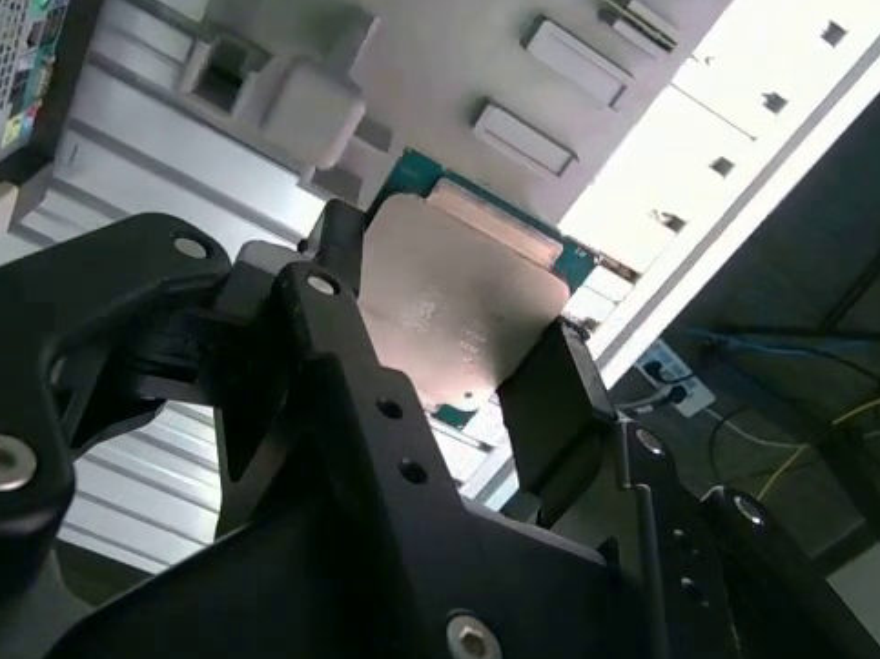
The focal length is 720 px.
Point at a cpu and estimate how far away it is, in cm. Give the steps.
Location: (461, 299)
Opposite edges: (368, 223), (527, 352)
Size in the image = √((527 - 368)² + (352 - 223)²) = 205 px
Real size ≈ 4.3 cm
Depth = focal length × real size / size in the image = 720 × 4.3 / 205 = 15.1 cm
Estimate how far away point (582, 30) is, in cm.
35.4
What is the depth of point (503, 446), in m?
0.506
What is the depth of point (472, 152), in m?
0.388
